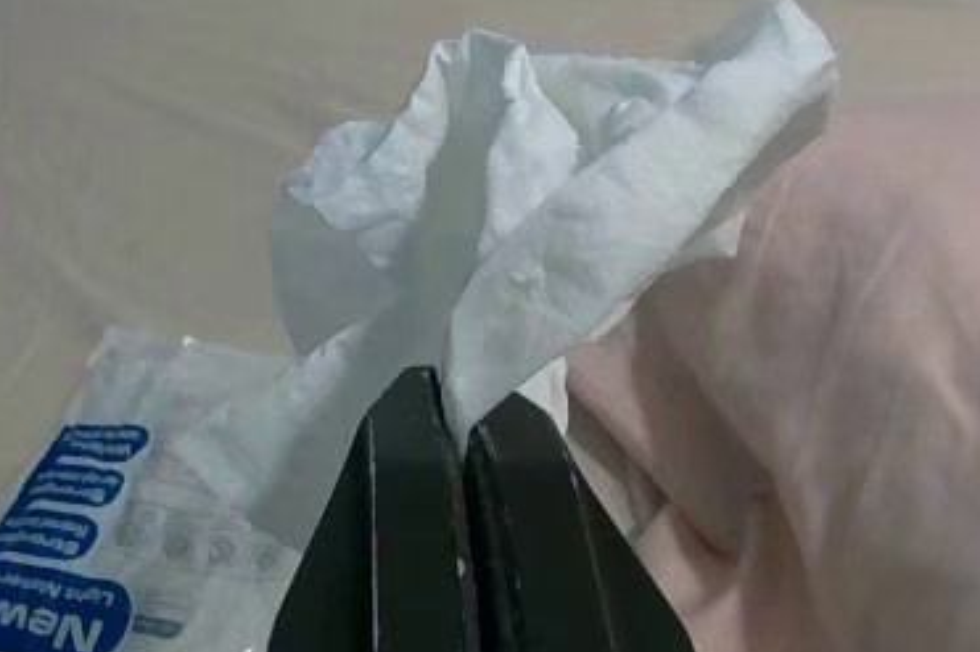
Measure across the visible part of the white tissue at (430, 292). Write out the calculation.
Physical size: about 7.1 cm
Opposite edges: (229, 497), (659, 60)
Apparent size = sqrt((659 - 229)^2 + (497 - 60)^2) = 613 px
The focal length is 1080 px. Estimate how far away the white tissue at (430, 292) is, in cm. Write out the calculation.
Distance from the camera = focal length * physical size / apparent size = 1080 * 7.1 / 613 = 12.5 cm
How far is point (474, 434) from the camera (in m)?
0.088
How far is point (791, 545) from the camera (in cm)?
40.0
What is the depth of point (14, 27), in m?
0.838
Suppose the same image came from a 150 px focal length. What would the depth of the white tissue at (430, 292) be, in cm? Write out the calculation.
Distance from the camera = focal length * physical size / apparent size = 150 * 7.1 / 613 = 1.7 cm
